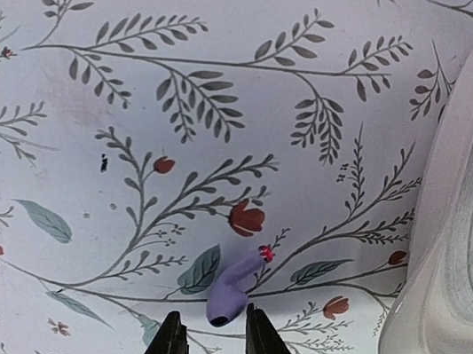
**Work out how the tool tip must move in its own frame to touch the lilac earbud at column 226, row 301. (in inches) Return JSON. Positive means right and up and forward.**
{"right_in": 0.2, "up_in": 0.1, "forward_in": 0.3}

